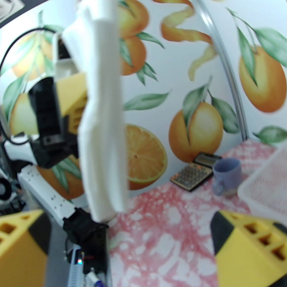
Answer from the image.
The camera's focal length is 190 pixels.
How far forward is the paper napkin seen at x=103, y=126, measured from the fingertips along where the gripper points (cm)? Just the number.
4.3
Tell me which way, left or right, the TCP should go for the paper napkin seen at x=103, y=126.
left
